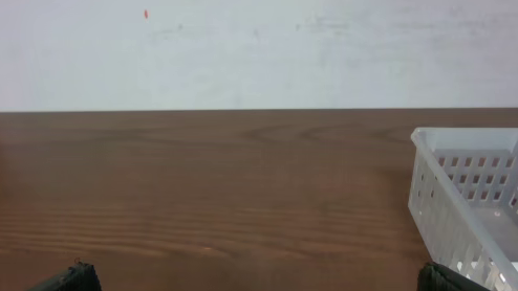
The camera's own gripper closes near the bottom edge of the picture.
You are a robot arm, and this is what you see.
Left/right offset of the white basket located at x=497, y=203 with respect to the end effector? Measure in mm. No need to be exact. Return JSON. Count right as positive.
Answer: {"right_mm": 261}
